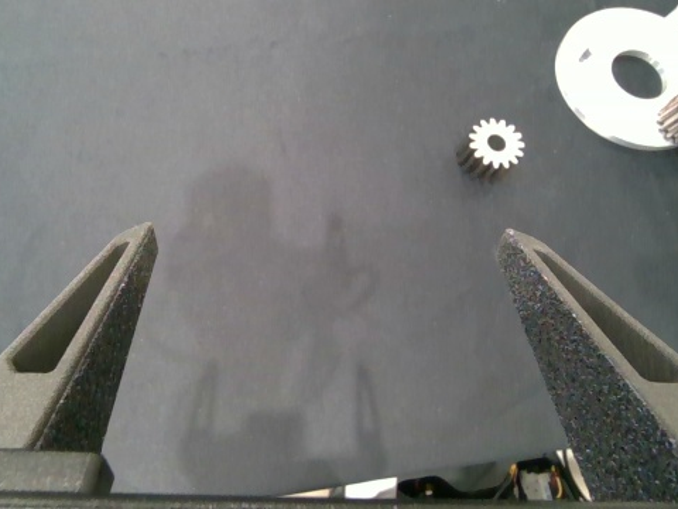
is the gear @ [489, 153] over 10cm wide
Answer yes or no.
No

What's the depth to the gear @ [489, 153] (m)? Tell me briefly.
From the lens, the gear @ [489, 153] is about 0.345m away.

